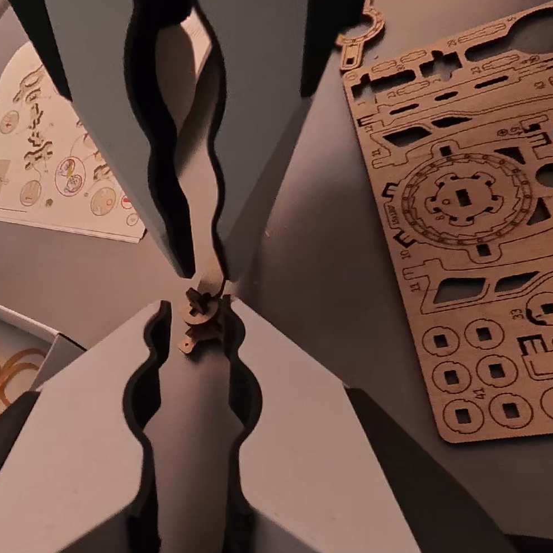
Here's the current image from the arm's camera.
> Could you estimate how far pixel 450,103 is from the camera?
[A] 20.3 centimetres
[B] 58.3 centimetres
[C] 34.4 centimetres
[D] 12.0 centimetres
A
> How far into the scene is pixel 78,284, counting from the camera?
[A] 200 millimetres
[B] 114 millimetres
A
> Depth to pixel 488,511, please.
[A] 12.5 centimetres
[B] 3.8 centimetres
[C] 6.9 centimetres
A
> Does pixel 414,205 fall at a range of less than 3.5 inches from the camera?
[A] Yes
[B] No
B
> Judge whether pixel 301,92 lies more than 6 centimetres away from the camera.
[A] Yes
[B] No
A
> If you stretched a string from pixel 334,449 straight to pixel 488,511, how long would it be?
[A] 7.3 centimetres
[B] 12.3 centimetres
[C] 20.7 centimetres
A
